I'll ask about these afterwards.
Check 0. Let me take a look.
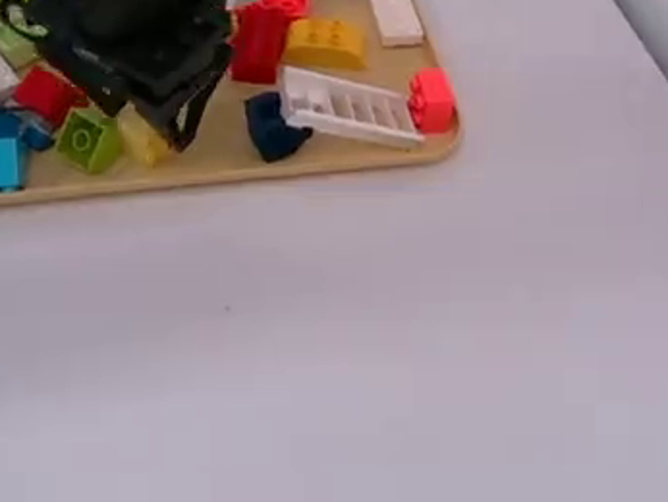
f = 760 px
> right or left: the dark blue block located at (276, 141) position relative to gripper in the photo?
left
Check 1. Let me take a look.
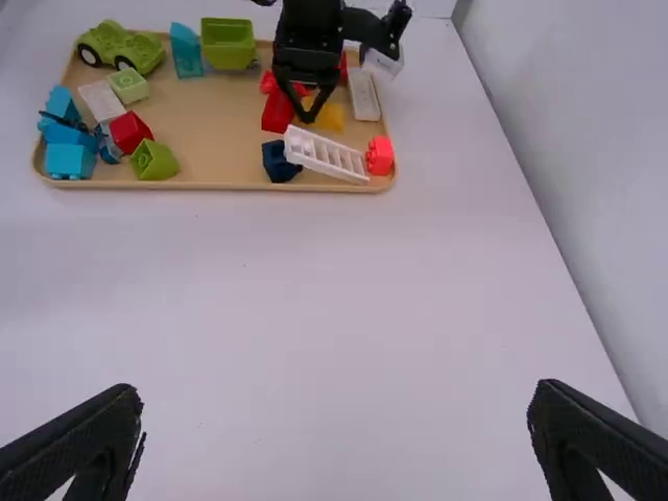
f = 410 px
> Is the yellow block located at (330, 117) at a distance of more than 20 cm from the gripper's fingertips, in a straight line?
yes
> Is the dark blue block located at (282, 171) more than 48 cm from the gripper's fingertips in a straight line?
no
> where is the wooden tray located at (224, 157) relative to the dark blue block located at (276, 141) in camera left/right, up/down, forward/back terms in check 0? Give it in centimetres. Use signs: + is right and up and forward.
(-3.6, -1.0, 1.9)
